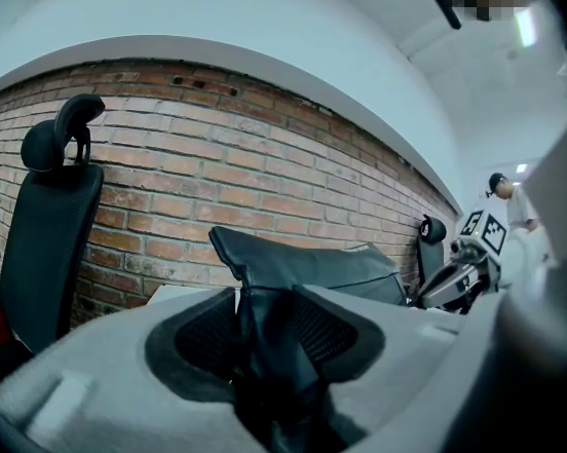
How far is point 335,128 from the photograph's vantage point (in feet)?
1.843

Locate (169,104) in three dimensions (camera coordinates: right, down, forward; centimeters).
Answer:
(-33.4, -36.7, 30.9)

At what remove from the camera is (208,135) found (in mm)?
371

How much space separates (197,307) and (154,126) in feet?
1.688

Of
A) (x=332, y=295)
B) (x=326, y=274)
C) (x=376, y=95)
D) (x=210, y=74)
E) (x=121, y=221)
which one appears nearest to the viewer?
(x=332, y=295)

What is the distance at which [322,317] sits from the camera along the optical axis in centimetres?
7.4

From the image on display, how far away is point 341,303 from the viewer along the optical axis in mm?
73

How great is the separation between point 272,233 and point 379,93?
2.217ft

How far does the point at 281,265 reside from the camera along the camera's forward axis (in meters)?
0.116

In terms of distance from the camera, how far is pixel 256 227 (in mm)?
450

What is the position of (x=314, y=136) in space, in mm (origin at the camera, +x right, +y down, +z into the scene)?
(123, -334, 521)

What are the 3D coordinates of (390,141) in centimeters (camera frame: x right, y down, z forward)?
(52.9, -39.7, 61.7)

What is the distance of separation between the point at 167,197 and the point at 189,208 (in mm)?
66

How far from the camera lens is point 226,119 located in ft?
1.274

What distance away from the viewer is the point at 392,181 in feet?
2.455

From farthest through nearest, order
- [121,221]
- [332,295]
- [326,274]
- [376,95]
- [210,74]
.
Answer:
[376,95], [210,74], [121,221], [326,274], [332,295]

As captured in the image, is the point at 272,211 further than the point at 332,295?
Yes

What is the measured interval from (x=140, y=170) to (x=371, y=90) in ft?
2.703

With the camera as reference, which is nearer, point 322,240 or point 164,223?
point 164,223

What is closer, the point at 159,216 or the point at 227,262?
the point at 227,262

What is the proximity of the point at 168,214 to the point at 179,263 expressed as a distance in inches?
5.42

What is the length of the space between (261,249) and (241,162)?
0.380 meters

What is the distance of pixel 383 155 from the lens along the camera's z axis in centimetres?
70.8
